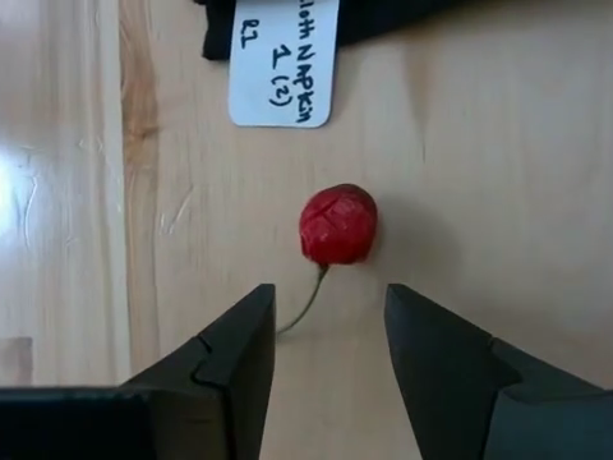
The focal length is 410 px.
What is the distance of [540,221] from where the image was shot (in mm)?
114

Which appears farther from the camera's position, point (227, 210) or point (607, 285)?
point (227, 210)

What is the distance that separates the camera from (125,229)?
150mm

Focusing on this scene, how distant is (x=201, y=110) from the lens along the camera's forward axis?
5.74 inches

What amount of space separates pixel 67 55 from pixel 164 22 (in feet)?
0.15

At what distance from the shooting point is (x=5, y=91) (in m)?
0.17

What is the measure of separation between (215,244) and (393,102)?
0.07 meters

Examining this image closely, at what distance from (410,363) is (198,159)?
3.86 inches

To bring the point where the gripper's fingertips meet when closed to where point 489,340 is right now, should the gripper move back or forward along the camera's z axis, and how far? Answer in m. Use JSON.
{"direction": "back", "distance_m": 0.036}

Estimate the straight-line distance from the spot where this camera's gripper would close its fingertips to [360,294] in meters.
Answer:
0.02

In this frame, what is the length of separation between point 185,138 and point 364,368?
98 mm

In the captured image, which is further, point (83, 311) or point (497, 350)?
point (83, 311)

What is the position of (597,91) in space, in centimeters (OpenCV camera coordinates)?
(7.9, -3.8, 11.3)

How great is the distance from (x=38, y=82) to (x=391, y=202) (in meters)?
0.15

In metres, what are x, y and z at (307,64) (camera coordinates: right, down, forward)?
(0.000, -0.053, 0.133)

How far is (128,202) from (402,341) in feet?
0.36

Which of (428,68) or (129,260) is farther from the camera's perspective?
(129,260)

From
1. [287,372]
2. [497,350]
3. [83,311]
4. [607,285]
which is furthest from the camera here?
[83,311]

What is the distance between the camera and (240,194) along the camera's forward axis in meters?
0.14

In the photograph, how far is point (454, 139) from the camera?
0.402ft

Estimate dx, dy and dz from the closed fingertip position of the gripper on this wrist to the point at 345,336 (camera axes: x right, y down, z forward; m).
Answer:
(0.003, 0.012, 0.016)

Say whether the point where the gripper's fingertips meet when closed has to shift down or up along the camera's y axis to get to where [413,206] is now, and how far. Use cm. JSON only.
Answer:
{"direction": "up", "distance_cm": 2.7}

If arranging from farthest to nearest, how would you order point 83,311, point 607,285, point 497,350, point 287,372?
1. point 83,311
2. point 287,372
3. point 607,285
4. point 497,350

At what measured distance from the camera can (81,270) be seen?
154 millimetres

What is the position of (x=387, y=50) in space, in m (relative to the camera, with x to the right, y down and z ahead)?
(0.025, -0.056, 0.129)

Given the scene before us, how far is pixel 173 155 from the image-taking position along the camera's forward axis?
5.80 inches

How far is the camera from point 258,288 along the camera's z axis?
0.10 metres
